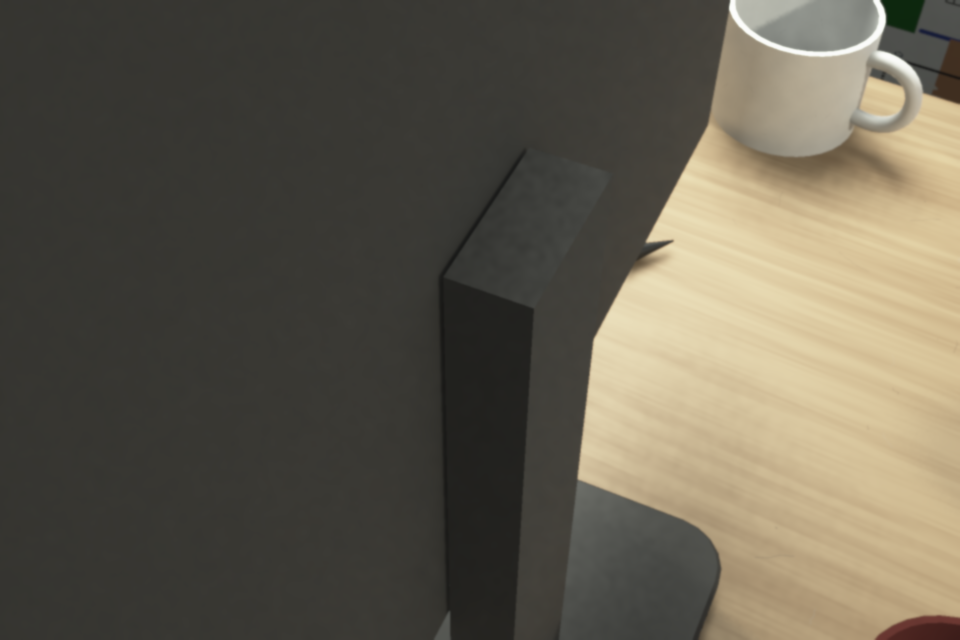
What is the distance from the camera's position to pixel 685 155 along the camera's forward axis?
602 millimetres

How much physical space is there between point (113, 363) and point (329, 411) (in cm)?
9.3

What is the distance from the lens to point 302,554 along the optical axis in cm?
29.5

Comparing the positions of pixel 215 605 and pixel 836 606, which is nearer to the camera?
pixel 215 605

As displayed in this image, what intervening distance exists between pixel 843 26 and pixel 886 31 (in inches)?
17.51

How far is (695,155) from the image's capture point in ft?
2.541

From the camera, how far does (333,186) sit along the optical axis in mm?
244

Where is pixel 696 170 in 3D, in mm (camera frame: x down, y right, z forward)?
(-91, 131, 765)

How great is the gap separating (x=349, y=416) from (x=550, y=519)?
0.155 metres

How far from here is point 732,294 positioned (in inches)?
27.47

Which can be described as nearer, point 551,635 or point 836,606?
point 551,635

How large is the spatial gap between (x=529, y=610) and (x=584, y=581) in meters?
0.119

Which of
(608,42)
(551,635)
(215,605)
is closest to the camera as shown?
(215,605)

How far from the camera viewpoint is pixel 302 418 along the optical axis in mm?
268

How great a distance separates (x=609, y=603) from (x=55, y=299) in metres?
0.424

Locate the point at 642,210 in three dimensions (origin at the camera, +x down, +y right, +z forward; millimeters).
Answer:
(-47, 70, 547)

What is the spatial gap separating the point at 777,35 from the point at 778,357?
25.2 cm

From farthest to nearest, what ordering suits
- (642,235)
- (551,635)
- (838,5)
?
(838,5) > (642,235) > (551,635)

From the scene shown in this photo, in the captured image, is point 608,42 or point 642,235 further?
point 642,235

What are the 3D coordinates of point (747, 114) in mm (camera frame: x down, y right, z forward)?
(-124, 162, 765)

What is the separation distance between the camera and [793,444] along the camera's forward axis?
2.069 feet

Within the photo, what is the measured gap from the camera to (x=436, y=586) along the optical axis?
425mm

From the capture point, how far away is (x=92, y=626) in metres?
0.212
